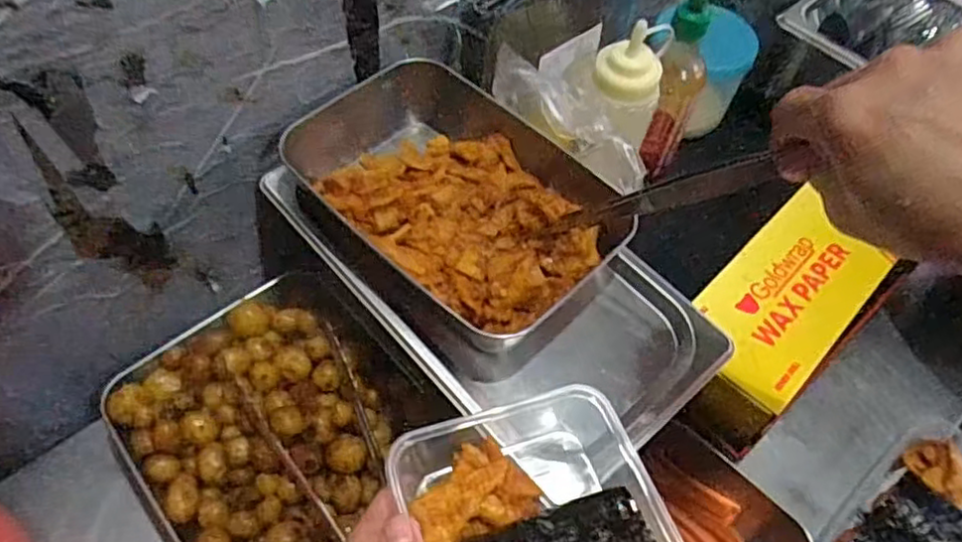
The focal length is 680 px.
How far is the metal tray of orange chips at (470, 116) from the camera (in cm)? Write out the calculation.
Endpoints: (316, 108), (584, 303)
Actual size ≈ 23.5 cm
Apparent size = √((584 − 316)² + (303 − 108)²) = 331 px
Depth = focal length × actual size / apparent size = 680 × 23.5 / 331 = 48.3 cm
